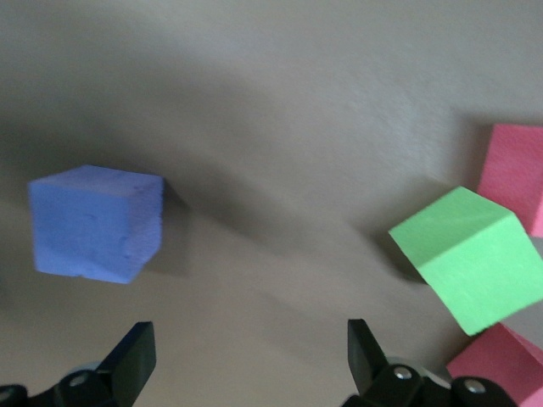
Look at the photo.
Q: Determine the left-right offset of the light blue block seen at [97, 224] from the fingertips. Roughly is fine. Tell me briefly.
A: About 4 inches left.
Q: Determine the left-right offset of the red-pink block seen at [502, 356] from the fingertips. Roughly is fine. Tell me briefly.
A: About 7 inches right.
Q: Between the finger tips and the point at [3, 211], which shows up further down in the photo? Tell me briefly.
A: In the photo, the finger tips appear further down.
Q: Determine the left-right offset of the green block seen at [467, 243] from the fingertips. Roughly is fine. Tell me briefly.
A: About 5 inches right.
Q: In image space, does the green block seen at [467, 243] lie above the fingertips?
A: Yes.
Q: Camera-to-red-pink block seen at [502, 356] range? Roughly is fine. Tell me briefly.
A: I'd say 10 inches.
